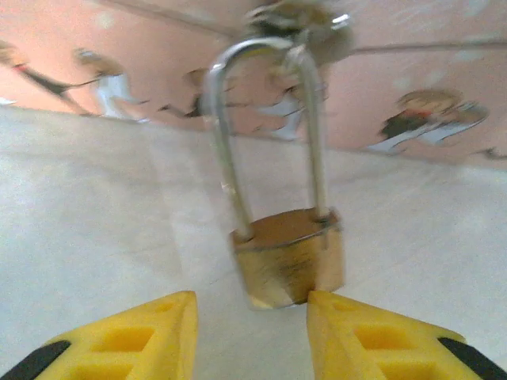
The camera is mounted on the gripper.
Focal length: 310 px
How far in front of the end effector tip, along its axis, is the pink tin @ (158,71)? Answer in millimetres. Roughly 24 mm
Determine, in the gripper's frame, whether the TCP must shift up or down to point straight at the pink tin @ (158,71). Up
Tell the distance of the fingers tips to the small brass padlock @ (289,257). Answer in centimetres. Roughly 2 cm
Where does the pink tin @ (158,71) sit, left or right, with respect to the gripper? Left
